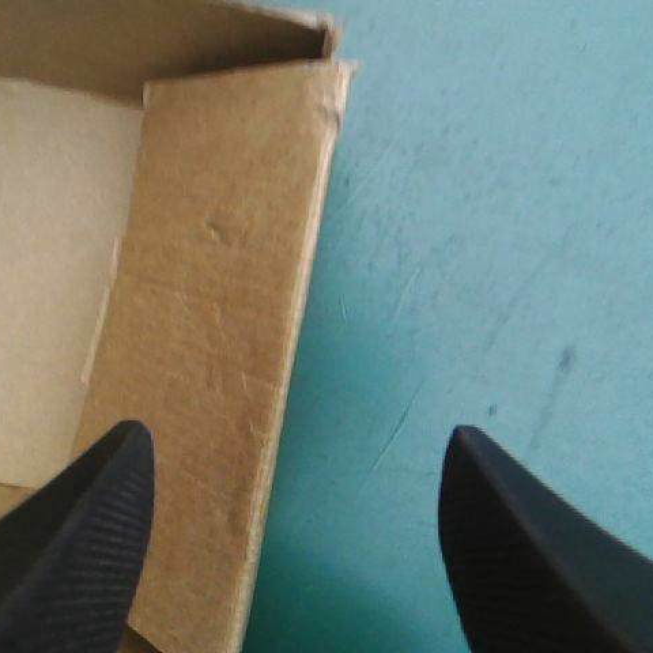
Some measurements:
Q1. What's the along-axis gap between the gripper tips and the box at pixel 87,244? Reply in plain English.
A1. Projected onto the approach axis, the distance from the fingertips to the box at pixel 87,244 comes to 17 centimetres.

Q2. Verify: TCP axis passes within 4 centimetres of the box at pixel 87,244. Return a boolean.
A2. false

